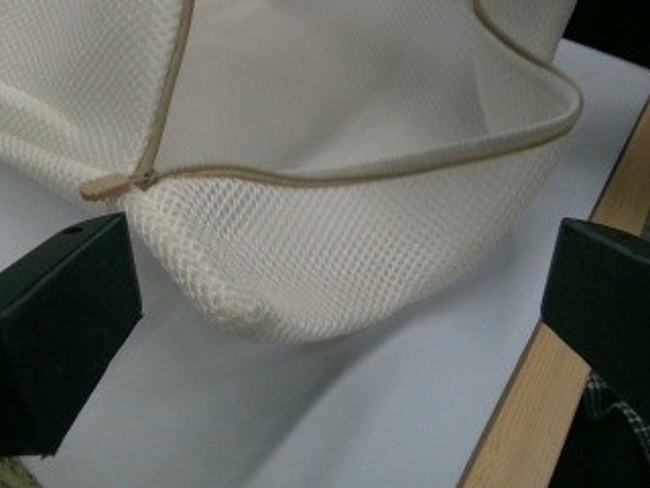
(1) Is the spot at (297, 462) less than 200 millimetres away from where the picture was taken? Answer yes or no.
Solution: yes
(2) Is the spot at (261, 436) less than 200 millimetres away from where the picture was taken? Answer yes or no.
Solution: yes
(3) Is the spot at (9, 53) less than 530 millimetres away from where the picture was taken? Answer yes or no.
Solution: yes
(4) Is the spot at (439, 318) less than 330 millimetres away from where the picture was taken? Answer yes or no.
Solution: yes
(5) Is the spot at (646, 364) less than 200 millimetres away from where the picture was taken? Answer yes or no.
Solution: yes
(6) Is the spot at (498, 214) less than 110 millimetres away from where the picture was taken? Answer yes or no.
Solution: no
